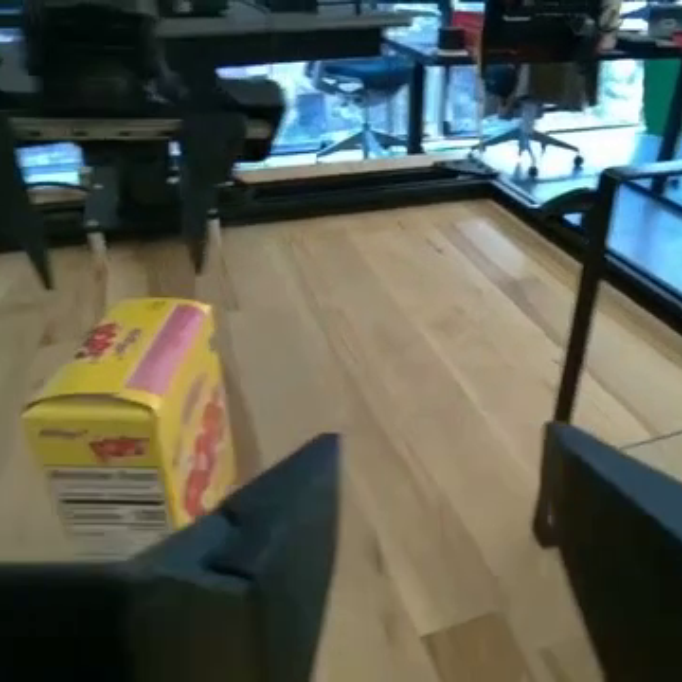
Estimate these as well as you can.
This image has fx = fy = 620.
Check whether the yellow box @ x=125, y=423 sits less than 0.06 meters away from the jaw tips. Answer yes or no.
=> No
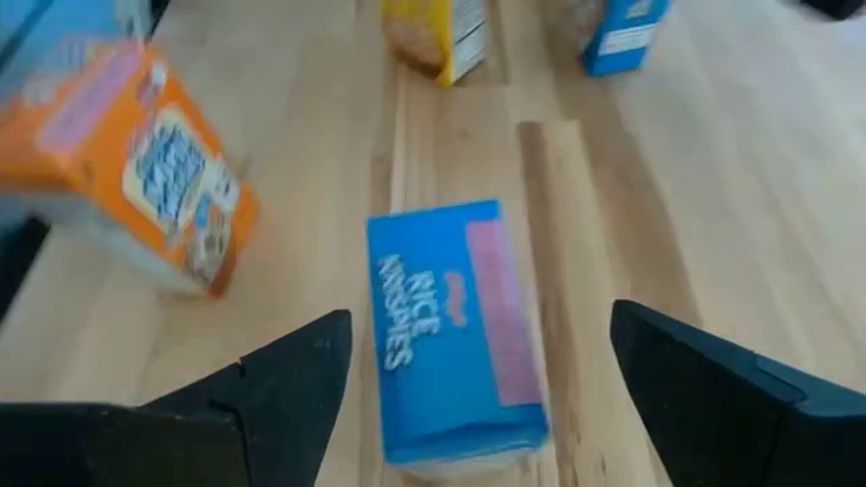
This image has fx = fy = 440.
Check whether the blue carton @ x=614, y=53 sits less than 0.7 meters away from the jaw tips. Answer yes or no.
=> Yes
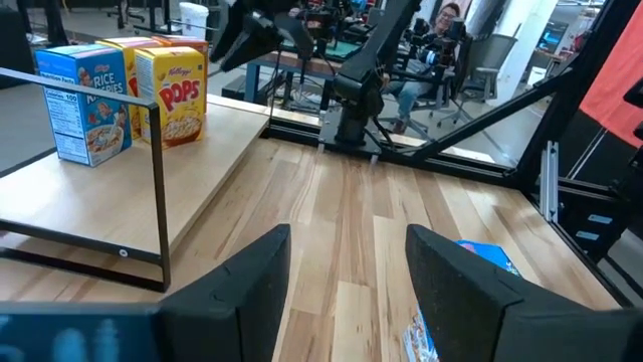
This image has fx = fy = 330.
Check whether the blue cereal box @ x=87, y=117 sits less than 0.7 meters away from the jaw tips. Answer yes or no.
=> Yes
